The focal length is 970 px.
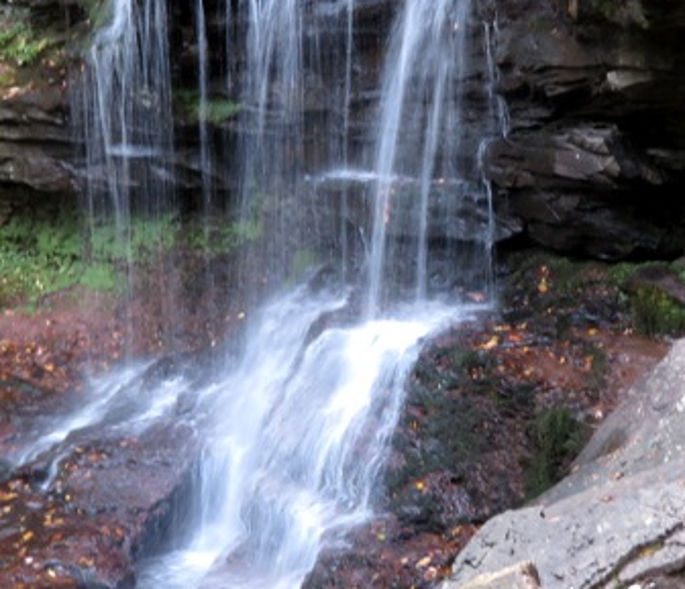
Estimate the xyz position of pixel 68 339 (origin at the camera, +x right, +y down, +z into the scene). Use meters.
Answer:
(-3.14, 0.49, 11.11)

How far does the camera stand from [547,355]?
8036 millimetres

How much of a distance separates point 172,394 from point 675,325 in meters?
4.90

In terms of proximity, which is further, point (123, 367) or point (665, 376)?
point (123, 367)

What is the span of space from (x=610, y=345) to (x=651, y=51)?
238 centimetres

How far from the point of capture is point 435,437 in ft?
24.7

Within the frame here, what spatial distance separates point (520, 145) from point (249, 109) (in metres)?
2.99

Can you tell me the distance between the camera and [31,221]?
12.0 metres

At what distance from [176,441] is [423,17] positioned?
452 cm

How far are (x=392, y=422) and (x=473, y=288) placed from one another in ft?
7.15

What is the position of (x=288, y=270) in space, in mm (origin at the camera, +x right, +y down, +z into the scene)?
(-601, -290, 10681)

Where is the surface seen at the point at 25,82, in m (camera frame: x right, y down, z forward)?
(-3.65, -2.44, 10.80)

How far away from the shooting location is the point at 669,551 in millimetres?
4615

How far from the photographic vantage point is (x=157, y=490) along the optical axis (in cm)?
832

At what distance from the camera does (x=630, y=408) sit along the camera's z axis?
6268 millimetres

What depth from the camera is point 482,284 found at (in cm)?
946

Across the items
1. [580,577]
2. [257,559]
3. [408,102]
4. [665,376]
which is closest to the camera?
[580,577]

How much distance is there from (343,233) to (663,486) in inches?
220

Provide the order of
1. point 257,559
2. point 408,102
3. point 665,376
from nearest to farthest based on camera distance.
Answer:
point 665,376
point 257,559
point 408,102

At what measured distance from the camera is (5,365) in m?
10.6

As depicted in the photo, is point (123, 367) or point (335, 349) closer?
point (335, 349)

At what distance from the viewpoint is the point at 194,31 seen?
993cm

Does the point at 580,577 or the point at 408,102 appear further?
the point at 408,102
